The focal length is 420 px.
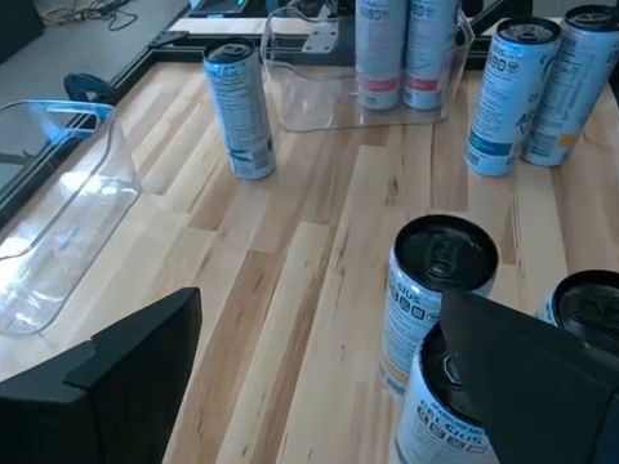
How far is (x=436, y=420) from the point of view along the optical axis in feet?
0.621

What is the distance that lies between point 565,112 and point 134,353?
0.489 m

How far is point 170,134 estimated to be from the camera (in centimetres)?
60.0

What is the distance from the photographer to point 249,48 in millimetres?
426

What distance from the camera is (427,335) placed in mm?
198

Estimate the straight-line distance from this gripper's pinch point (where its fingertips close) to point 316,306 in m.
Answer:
0.287

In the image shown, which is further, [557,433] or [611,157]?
[611,157]

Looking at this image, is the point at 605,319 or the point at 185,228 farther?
the point at 185,228

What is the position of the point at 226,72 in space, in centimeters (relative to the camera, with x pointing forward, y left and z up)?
(41.1, 8.3, 15.8)

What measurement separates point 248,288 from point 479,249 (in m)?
0.241

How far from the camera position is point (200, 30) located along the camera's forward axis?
0.816m

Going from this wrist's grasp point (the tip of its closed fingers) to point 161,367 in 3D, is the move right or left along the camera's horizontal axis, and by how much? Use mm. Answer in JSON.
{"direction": "left", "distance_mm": 33}

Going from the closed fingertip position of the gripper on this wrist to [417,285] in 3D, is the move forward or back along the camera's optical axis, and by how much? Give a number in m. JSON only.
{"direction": "forward", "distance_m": 0.110}

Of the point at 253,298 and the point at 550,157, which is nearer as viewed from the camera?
the point at 253,298

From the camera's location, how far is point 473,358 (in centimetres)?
9.3

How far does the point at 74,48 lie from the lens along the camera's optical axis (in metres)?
2.945

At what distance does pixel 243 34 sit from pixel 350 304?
0.597 meters

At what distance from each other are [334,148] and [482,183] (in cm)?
18.4

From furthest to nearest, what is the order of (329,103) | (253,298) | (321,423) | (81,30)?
(81,30) → (329,103) → (253,298) → (321,423)

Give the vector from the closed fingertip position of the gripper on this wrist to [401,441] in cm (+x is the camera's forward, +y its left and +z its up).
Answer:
(15.1, -5.2, -11.0)

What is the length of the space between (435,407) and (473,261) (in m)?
0.080

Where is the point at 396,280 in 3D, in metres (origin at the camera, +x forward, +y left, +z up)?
(0.235, -0.048, -0.027)

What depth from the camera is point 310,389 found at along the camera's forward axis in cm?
34.1

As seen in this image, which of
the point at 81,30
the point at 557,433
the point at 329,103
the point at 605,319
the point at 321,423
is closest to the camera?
the point at 557,433

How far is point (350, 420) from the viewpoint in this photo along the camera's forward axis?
0.323m

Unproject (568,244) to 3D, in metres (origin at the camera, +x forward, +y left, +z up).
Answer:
(0.417, -0.252, -0.012)

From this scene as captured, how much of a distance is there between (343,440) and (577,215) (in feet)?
1.081
